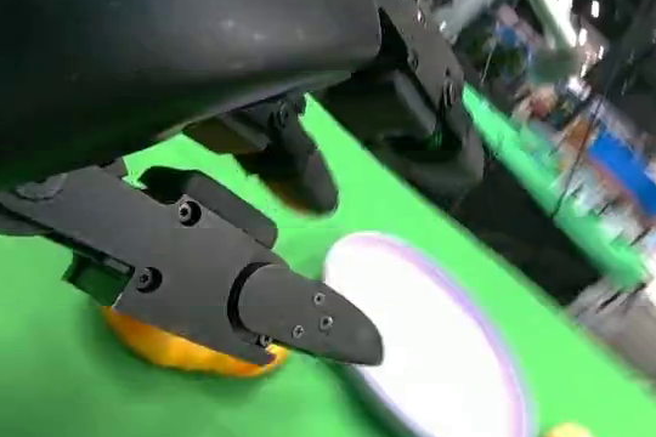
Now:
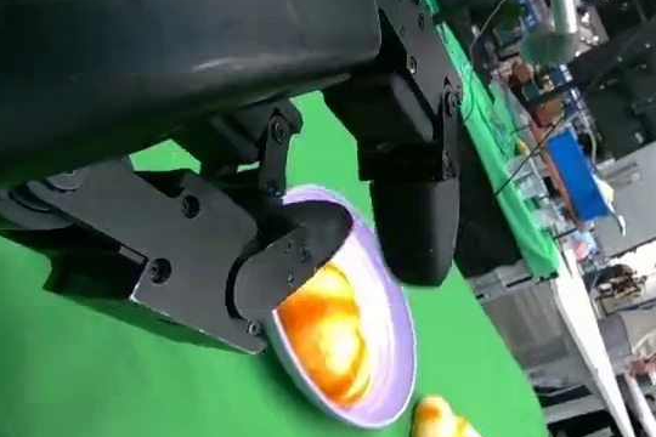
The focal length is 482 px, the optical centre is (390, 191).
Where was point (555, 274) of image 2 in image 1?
[643, 285]
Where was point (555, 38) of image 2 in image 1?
[559, 60]
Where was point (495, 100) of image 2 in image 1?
[520, 129]
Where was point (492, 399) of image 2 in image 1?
[625, 425]
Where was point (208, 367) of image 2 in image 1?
[299, 434]
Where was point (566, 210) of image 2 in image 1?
[632, 212]
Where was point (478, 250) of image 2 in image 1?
[555, 279]
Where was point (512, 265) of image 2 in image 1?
[595, 285]
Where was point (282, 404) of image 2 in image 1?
out of view
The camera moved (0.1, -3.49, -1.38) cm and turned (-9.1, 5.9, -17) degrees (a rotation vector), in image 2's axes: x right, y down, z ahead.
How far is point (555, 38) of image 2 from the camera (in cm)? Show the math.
Same point in image 1: (559, 60)
Lens distortion: small
With the camera's turn undone = (559, 60) rotated by (9.1, -5.9, 17) degrees = (555, 31)
Shift in y = 31 - 38 = -7 px, too small to triangulate
Depth by eye ≈ 176.5 cm
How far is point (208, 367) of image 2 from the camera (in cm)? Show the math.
Same point in image 1: (299, 434)
Lens distortion: small
With the camera's turn undone = (299, 434) rotated by (9.1, -5.9, 17) degrees = (199, 309)
Shift in y = 309 - 367 = -58 px
Pixels from centre = 309 - 191 = 118 px
Depth = (focal length * move down - pixels from centre * move ahead) / shift = (482 * (-3.49) - 118 * (-1.38)) / (-58) = (-1682.18 - (-162.84)) / (-58) = -1519.34 / (-58) = 26.2 cm
